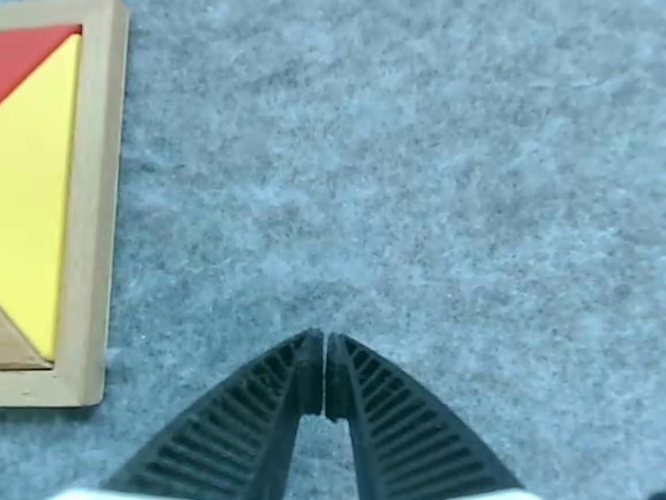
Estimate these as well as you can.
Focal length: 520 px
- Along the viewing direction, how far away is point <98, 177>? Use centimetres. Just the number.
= 14.7
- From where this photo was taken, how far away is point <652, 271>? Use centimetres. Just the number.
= 13.1
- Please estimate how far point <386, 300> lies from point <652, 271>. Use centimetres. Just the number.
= 6.9
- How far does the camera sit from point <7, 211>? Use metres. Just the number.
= 0.147
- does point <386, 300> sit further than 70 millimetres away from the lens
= yes
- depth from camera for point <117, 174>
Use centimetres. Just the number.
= 15.4
